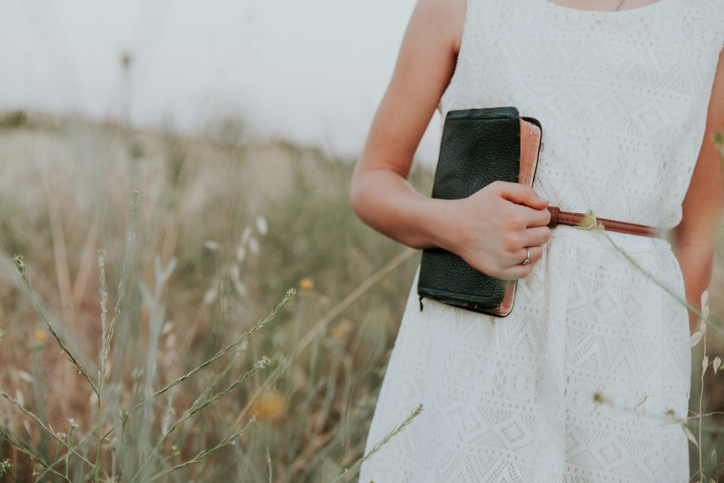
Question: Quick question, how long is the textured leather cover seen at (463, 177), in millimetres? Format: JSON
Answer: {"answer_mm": 210}

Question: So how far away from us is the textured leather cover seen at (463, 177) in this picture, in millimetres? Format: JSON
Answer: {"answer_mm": 677}

